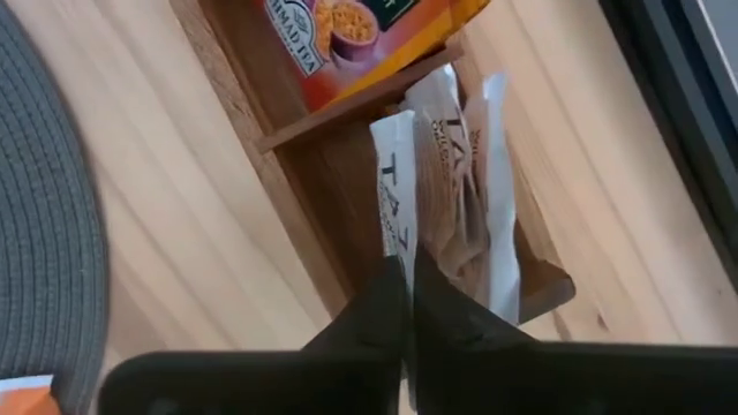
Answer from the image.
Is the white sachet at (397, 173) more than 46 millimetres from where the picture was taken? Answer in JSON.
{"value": true}
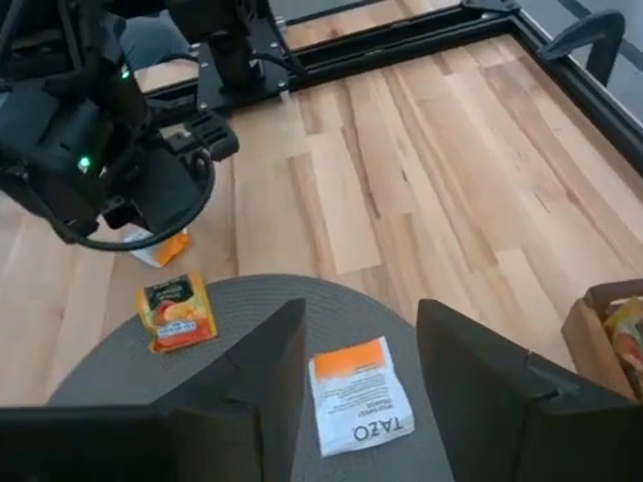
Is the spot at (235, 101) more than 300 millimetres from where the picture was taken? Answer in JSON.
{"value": true}
